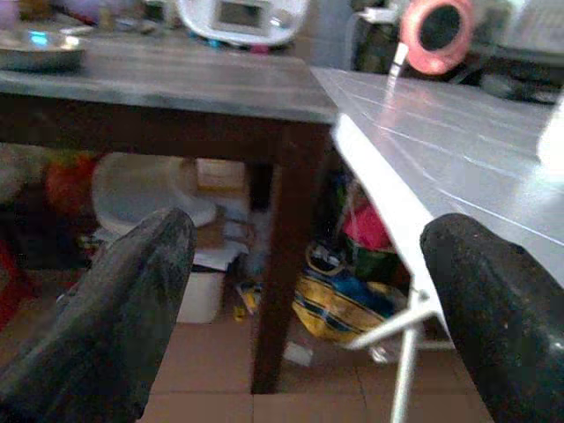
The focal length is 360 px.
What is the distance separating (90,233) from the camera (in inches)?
42.14

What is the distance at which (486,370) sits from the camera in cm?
7.2

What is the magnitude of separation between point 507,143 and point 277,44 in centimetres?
52.6

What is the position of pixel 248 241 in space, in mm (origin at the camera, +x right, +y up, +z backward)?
(-90, -93, -949)

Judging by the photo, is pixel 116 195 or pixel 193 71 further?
pixel 116 195

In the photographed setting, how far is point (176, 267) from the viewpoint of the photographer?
85mm

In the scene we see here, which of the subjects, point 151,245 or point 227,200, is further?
point 227,200

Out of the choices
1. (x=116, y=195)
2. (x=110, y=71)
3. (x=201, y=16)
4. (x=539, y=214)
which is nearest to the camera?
(x=539, y=214)

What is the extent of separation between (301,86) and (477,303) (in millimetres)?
523

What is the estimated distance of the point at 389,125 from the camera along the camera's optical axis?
445 mm

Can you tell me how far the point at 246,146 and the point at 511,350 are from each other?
456 millimetres

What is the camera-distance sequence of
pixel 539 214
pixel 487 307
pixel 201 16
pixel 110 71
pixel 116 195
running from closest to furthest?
1. pixel 487 307
2. pixel 539 214
3. pixel 110 71
4. pixel 201 16
5. pixel 116 195

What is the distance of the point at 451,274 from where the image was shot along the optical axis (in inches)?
3.37

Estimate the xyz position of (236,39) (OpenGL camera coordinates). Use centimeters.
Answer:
(-9.9, 36.2, -76.0)

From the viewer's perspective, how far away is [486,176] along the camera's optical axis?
13.53 inches

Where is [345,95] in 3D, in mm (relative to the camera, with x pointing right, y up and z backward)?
(100, 175, -556)

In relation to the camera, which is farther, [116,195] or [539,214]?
[116,195]

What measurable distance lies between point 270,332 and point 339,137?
466mm

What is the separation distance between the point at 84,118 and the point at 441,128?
0.47 meters

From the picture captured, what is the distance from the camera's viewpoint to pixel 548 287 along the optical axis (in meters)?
0.06

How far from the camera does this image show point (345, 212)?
3.354 ft

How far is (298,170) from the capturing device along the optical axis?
525 millimetres

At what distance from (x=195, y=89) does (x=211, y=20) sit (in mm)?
388
